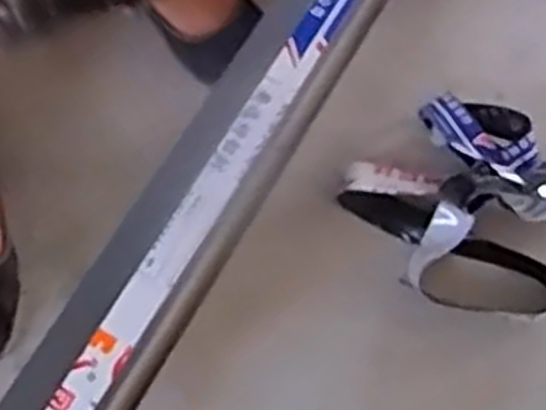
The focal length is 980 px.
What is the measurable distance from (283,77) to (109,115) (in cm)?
33.1

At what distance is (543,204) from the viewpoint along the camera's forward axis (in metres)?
0.833

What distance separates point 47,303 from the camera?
856 mm

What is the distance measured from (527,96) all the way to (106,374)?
18.76 inches

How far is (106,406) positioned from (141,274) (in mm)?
86

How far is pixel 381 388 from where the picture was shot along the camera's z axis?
796 millimetres

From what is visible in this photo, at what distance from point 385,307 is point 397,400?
0.078 metres

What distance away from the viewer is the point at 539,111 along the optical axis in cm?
87.7

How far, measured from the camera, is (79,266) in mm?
882

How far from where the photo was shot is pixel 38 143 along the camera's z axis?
37.59 inches

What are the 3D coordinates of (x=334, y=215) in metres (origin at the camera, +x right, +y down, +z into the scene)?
(0.054, 0.009, 0.859)

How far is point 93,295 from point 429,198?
0.330 meters

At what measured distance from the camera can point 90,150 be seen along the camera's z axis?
3.156ft

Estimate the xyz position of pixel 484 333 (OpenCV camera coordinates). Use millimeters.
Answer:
(174, 105, 808)

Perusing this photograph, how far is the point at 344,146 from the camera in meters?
0.883

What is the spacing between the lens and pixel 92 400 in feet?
2.010

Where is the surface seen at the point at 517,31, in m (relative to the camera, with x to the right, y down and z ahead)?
(0.239, -0.169, 0.940)
